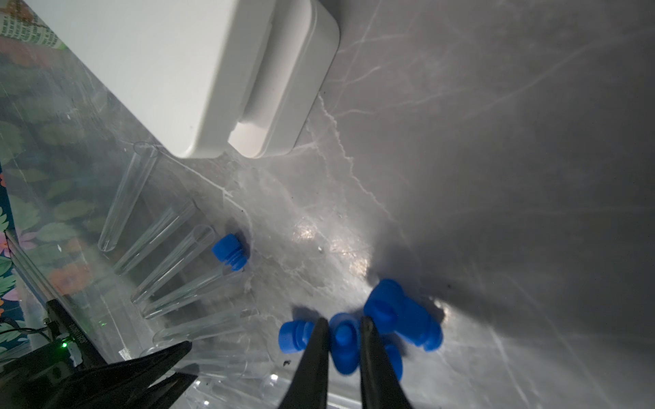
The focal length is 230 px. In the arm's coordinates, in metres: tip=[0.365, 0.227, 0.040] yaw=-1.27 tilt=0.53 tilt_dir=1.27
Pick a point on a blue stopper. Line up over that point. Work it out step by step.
Blue stopper: pixel (343, 340)
Going straight down, the gripper lands at: (362, 295)
Error right in the picture ≈ 0.007 m (measured in the arm's xy plane; from this camera angle, the point appears left of the landing spot)
Error up in the picture ≈ 0.005 m (measured in the arm's xy plane; from this camera angle, the point appears below the landing spot)
Picture right, in the arm's axes = (cos(yaw), sin(yaw)) = (cos(-1.27), sin(-1.27)) = (0.296, -0.955)
Picture up, in the arm's axes = (-sin(yaw), cos(yaw)) = (0.955, 0.296)
Move = error right × picture right + error up × picture up = 0.007 × (0.296, -0.955) + 0.005 × (0.955, 0.296) = (0.007, -0.005) m
New position = tip + move = (0.365, 0.227) + (0.007, -0.005) = (0.372, 0.222) m
Distance to move = √(0.007² + (-0.005)²) = 0.009 m
Lined up before moving (within 0.02 m)? 0.009 < 0.02, so yes
